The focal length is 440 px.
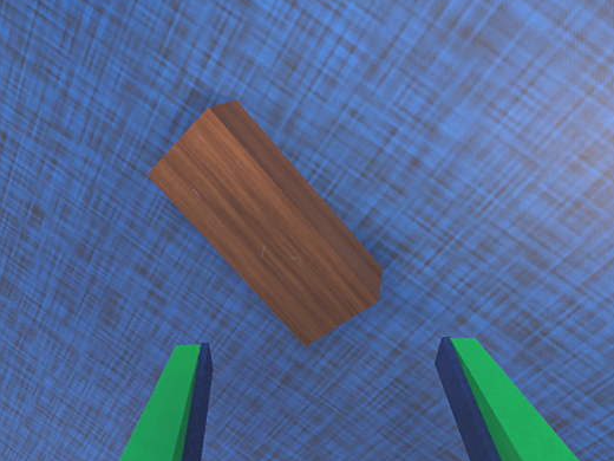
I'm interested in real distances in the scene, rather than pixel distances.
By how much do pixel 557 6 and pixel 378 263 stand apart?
8.0cm

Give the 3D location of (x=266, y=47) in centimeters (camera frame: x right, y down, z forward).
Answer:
(-1.2, -5.2, 12.6)

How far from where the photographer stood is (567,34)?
0.363ft

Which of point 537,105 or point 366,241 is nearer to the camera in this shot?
point 537,105

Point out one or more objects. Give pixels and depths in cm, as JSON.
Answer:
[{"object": "block", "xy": [268, 222], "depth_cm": 12.2}]

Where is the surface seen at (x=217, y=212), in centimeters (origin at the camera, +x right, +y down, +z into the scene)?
(-2.5, -0.5, 12.5)

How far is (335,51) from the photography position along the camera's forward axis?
122mm

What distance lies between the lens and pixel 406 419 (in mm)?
162

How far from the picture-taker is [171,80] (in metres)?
0.135

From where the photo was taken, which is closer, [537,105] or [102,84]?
[537,105]

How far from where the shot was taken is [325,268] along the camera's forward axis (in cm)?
12.4

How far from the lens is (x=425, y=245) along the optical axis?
137 millimetres

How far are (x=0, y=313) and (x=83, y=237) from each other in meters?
0.067

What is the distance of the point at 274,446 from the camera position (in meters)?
0.182

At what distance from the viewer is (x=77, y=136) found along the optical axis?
0.149 metres

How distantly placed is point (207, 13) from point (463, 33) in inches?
2.75

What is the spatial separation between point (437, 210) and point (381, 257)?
0.073 ft
